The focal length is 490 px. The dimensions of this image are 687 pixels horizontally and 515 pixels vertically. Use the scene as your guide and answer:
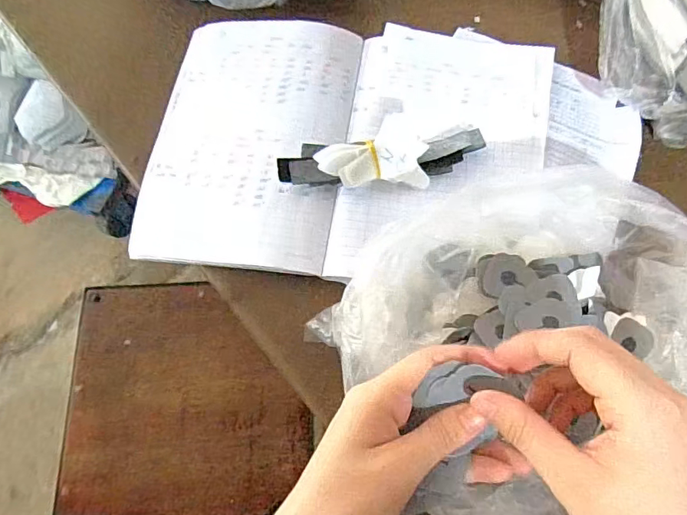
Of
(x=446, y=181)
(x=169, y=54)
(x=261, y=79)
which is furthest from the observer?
(x=169, y=54)

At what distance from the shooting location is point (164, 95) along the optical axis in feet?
1.661

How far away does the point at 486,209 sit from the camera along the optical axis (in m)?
0.363

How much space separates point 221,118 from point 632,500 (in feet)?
1.373

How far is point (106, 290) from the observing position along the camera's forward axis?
643 millimetres

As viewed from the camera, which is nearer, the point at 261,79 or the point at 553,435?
the point at 553,435

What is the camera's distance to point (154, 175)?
44.9 centimetres

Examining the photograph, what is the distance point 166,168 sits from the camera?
1.480 ft

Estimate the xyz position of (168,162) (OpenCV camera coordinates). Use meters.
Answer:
(-0.154, -0.085, 0.454)

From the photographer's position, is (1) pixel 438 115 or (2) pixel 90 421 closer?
(1) pixel 438 115

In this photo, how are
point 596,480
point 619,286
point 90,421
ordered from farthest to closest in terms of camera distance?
point 90,421
point 619,286
point 596,480

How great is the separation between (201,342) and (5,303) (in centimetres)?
80.3

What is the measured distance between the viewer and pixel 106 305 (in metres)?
0.638

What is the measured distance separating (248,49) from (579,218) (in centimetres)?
34.2

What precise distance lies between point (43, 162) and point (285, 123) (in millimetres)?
834

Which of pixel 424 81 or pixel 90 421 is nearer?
pixel 424 81

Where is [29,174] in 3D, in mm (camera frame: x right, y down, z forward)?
(-634, -168, 1058)

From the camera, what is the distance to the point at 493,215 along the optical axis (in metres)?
0.366

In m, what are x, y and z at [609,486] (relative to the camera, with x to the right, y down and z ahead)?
(0.110, 0.095, 0.191)

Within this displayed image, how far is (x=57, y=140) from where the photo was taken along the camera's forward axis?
1.046 metres

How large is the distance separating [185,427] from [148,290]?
17.9 centimetres

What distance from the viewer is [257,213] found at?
42.0 cm

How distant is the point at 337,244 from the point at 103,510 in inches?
16.89
